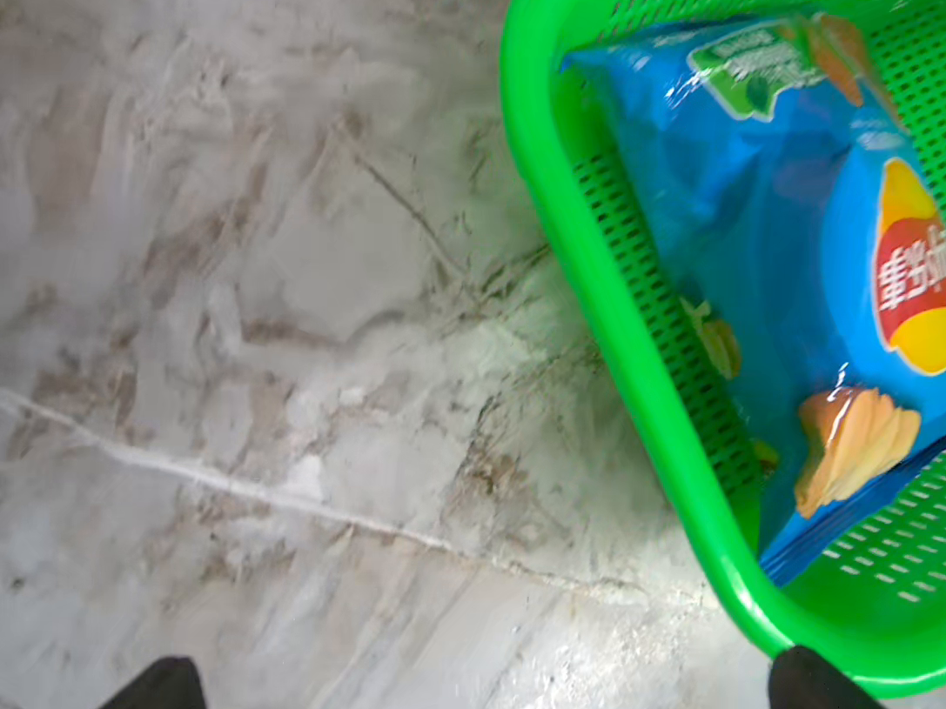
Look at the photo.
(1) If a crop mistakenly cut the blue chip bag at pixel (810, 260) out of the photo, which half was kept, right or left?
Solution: left
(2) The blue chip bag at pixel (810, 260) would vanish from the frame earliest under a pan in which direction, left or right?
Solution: left
